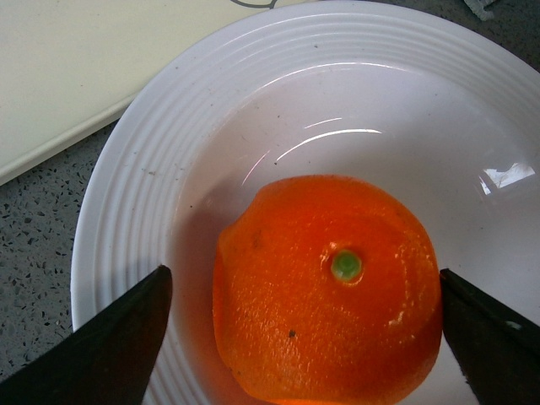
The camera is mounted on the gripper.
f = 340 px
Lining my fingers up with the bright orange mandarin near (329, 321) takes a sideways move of 6 mm to the right.
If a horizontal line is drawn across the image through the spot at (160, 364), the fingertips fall above it.
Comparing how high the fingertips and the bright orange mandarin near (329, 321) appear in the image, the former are higher.
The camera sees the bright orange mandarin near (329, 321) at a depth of 84 mm.
